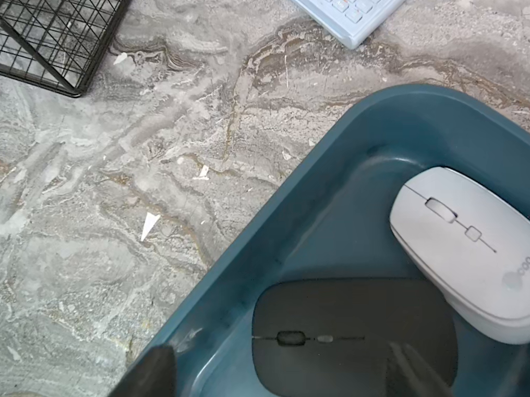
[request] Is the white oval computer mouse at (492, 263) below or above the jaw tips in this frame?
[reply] Above.
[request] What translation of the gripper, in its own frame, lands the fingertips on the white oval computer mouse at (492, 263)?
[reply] 0.110 m to the right / 0.038 m down / 0.082 m forward.
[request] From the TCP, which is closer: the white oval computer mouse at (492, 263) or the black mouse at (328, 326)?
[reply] The black mouse.
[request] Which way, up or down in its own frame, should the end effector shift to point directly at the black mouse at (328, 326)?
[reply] Down.
